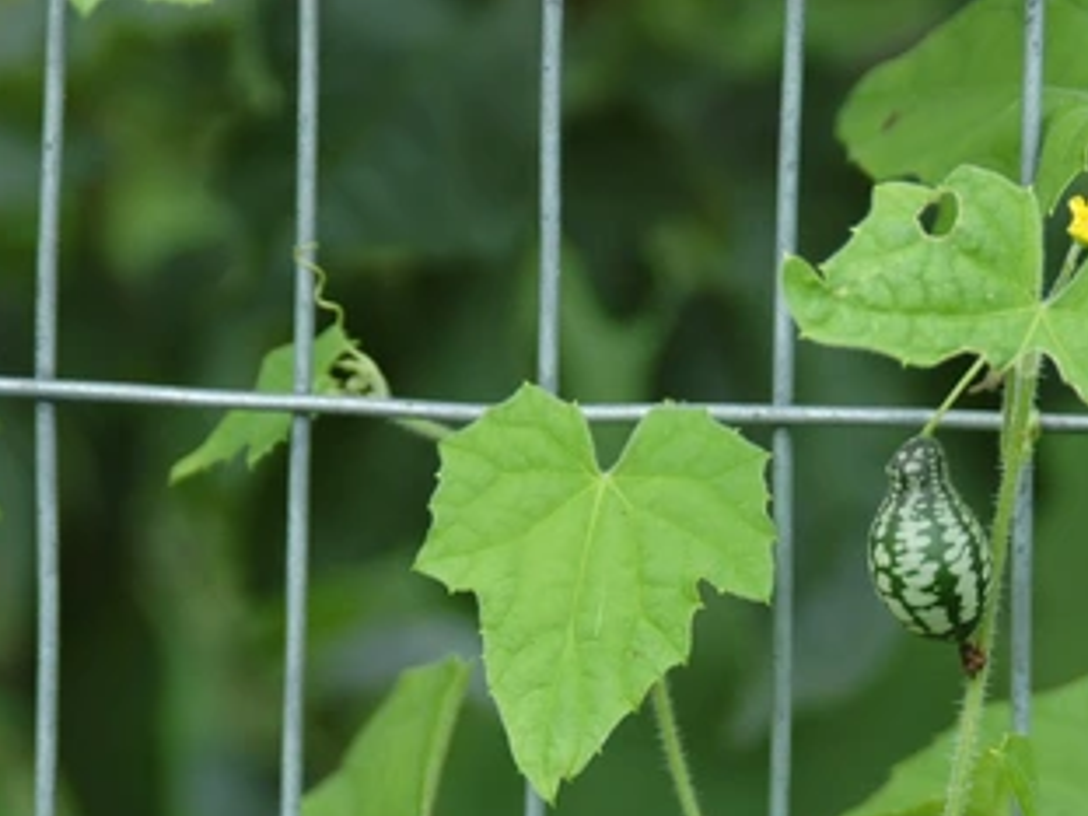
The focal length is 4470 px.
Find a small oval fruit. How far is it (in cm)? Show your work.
Location: (928, 548)
Edge pixels: (907, 443), (970, 667)
Span in pixels = sqrt((970 - 907)^2 + (667 - 443)^2) = 233 px
Real span ≈ 4.5 cm
Distance = focal length * real span / span in pixels = 4470 * 4.5 / 233 = 86.3 cm
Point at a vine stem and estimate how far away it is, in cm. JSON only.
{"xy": [963, 740], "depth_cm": 87.2}
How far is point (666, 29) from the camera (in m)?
1.198
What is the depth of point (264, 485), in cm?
119.4
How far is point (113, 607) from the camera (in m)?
1.212
